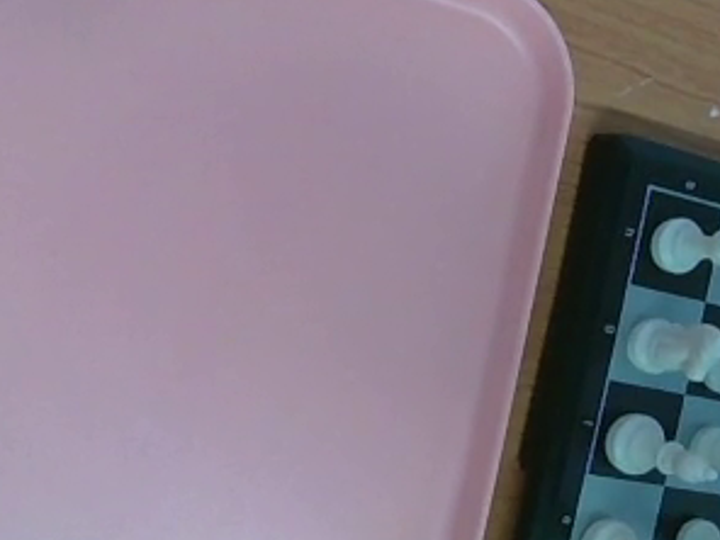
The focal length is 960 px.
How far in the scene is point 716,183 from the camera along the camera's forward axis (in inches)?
13.23

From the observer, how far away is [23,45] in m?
0.248

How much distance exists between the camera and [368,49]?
0.958 ft

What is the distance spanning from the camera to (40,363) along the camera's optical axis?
0.256 m

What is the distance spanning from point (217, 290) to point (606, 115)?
14.7 centimetres

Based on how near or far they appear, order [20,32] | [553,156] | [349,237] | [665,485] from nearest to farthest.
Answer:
1. [20,32]
2. [349,237]
3. [553,156]
4. [665,485]

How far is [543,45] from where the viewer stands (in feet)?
1.024

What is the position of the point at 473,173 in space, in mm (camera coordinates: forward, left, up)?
(311, -34, 30)

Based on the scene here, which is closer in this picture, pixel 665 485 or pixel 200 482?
pixel 200 482

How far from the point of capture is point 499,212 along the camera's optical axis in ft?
1.036

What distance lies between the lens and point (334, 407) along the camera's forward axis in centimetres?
29.6

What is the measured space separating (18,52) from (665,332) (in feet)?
0.713

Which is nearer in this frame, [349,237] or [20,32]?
[20,32]

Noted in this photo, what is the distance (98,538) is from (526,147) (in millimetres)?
180

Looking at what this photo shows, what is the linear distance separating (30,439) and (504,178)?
6.61 inches

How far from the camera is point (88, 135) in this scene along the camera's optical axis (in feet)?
0.844

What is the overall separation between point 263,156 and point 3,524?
12.9 centimetres

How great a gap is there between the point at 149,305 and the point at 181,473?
5.1 centimetres

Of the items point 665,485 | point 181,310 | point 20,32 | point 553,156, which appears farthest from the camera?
point 665,485

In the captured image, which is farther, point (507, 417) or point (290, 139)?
point (507, 417)

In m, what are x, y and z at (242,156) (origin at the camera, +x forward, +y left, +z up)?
(0.277, 0.035, 0.033)

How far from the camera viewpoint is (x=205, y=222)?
0.274m

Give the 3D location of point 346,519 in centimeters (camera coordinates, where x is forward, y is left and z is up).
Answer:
(30.1, 0.5, -7.8)
